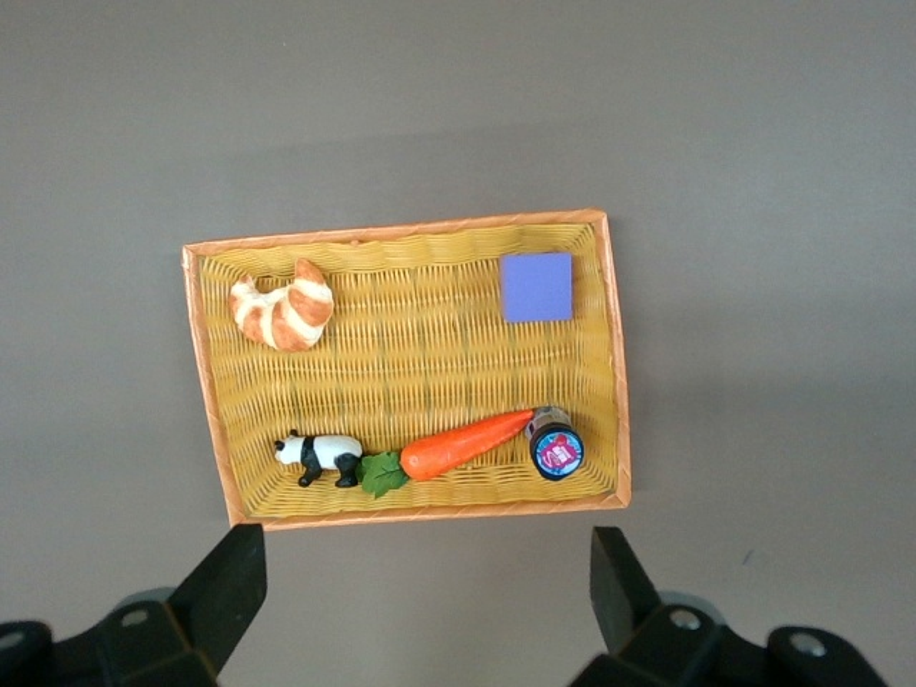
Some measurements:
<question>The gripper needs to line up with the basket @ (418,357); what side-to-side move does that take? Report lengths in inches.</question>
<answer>1.4 in left</answer>
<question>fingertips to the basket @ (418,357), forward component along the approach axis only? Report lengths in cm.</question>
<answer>41.6 cm</answer>
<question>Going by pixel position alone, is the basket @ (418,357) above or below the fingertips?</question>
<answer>above</answer>
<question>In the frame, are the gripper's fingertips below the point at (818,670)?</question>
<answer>no</answer>
